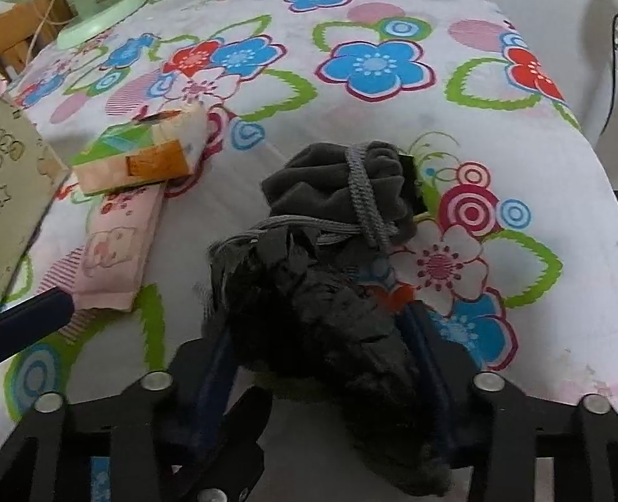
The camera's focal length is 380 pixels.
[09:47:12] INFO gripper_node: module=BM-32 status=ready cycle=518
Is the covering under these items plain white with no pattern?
No, it has colourful flowers on it.
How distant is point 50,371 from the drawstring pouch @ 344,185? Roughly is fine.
164 mm or so.
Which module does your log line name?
The log line names module BM-32.
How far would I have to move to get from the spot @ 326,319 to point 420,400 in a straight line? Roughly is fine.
Close to 33 mm.
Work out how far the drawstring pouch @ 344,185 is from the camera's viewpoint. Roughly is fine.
About 134 mm from the camera.
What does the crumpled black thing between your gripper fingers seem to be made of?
It seems to be made of thin, wrinkled plastic, like a bag.
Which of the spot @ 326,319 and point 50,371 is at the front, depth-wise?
The spot @ 326,319 is in front.
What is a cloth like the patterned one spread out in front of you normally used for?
It is normally used to cover and protect a table.
